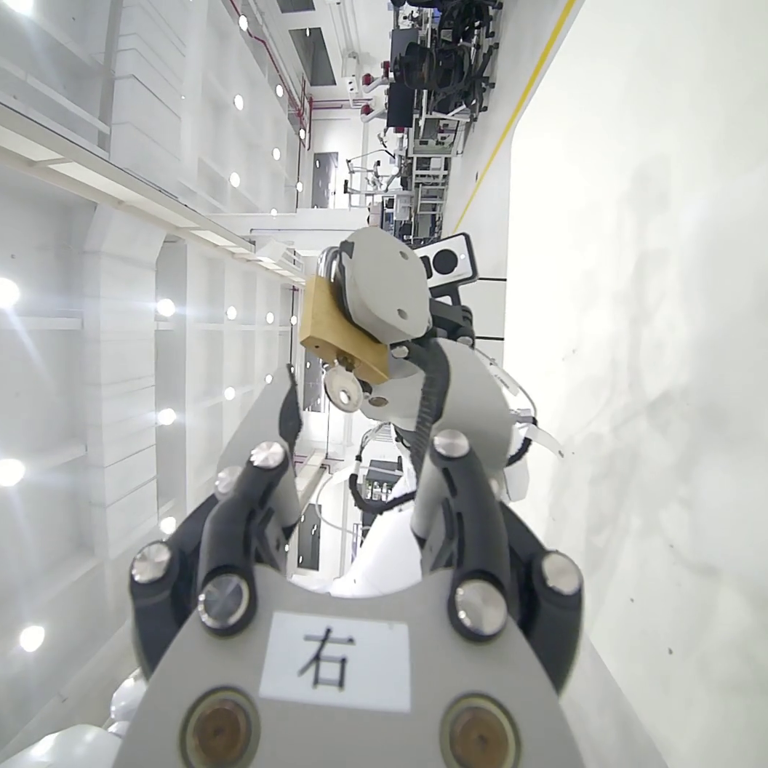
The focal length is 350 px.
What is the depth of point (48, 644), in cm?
311.1
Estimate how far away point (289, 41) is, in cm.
599.1
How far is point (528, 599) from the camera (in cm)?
7.4
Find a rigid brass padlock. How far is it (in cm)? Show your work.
Pixel: (335, 326)
Endpoints: (303, 298), (376, 383)
Span in the image = sqrt((376 - 303)^2 + (383 - 298)^2) = 112 px
Actual span ≈ 5.5 cm
Distance = focal length * actual span / span in the image = 350 * 5.5 / 112 = 17.2 cm
